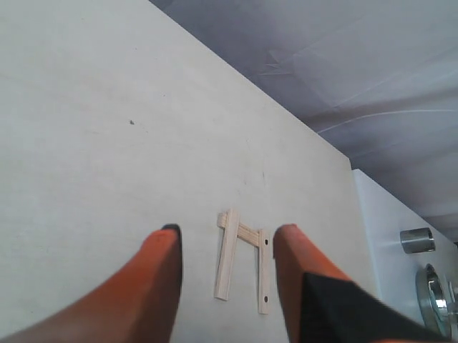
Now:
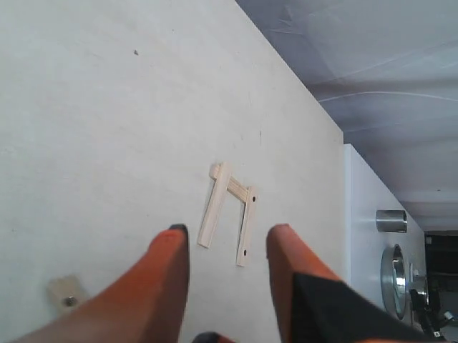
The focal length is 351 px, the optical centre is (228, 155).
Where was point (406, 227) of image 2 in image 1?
[433, 245]
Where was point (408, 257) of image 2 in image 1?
[445, 275]
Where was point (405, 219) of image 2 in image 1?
[431, 236]
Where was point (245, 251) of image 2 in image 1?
[266, 297]
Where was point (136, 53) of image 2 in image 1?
[132, 123]
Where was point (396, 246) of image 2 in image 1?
[428, 265]
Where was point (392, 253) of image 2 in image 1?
[425, 274]
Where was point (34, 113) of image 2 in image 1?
[40, 196]
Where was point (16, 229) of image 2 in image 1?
[32, 311]
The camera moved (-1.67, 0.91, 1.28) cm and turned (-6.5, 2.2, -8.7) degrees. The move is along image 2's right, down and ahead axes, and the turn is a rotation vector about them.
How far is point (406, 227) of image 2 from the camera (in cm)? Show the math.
Match in image 1: (433, 245)
Lens distortion: small
Without the rotation = (433, 245) rotated by (6.5, -2.2, 8.7) degrees = (398, 230)
Parallax in x = 398 - 406 = -8 px, too small to triangulate
Estimated depth ≈ 112.6 cm
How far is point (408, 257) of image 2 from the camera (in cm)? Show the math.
Match in image 1: (445, 275)
Lens distortion: small
Without the rotation = (445, 275) rotated by (6.5, -2.2, 8.7) degrees = (403, 258)
Parallax in x = 403 - 408 = -5 px, too small to triangulate
Estimated depth ≈ 162.3 cm
